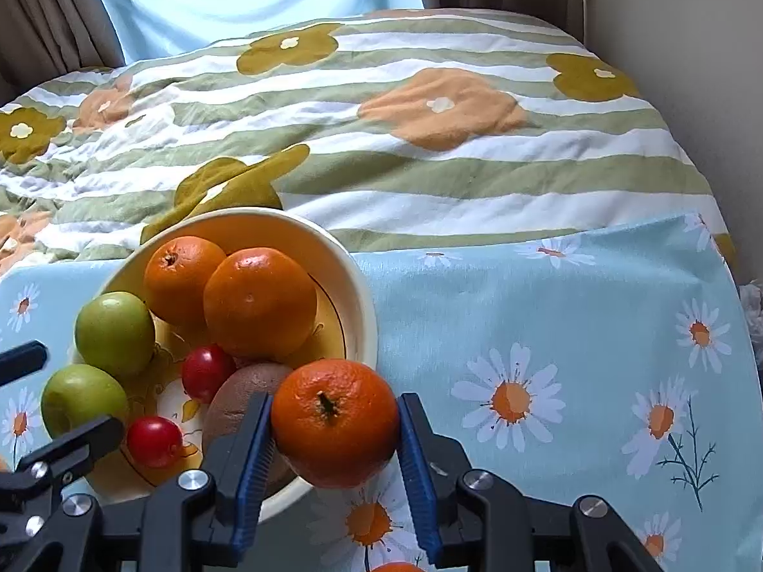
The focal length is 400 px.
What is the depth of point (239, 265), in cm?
19.5
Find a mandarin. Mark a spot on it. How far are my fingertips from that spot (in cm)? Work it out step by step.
Where the fingertips would meet: at (334, 414), depth: about 12.9 cm
Mandarin: at (335, 411), depth: about 10.1 cm
Ahead = object depth - fingertip depth = 10.1 - 12.9 = -2.8 cm
Right of the fingertips: about 0.0 cm
Down from the fingertips: about -0.9 cm
Straight-line distance = sqrt(ahead^2 + right^2 + down^2) = sqrt((-2.8)^2 + 0.0^2 + (-0.9)^2) = 2.9 cm
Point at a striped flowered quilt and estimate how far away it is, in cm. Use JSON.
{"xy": [428, 126], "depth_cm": 57.1}
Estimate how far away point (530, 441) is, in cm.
17.7
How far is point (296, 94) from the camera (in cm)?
70.7
